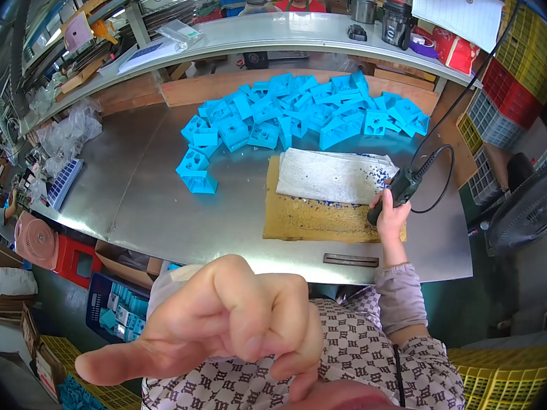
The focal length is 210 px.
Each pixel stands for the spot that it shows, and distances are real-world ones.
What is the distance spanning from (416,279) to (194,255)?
0.535 metres

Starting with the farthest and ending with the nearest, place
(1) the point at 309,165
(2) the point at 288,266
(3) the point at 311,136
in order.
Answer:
(3) the point at 311,136 > (1) the point at 309,165 > (2) the point at 288,266

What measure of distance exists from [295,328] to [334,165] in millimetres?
546

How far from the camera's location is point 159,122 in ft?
2.725

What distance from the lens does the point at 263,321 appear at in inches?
2.57

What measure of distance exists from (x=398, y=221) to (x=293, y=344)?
1.227ft

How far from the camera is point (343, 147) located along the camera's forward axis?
0.699 metres

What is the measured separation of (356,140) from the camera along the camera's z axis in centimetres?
70.2

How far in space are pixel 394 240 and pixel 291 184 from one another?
0.966ft

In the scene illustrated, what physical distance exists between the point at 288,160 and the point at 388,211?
31.9 centimetres

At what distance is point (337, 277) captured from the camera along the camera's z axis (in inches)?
18.50

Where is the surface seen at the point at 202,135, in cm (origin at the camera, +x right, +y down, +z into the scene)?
(-23.5, -22.8, 65.2)

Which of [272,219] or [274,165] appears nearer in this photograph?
[272,219]

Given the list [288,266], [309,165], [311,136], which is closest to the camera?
[288,266]

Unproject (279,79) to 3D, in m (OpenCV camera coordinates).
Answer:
(0.020, -0.444, 0.660)

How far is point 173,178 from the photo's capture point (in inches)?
26.03

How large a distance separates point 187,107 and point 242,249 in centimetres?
71.4

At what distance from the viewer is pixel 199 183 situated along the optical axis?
1.999ft

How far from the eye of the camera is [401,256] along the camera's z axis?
1.201ft

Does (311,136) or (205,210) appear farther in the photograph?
(311,136)

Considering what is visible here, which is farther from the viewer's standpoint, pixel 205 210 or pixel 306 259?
pixel 205 210

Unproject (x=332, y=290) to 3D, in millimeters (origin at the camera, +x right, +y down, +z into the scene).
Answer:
(346, 504, 1154)

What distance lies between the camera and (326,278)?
0.469m
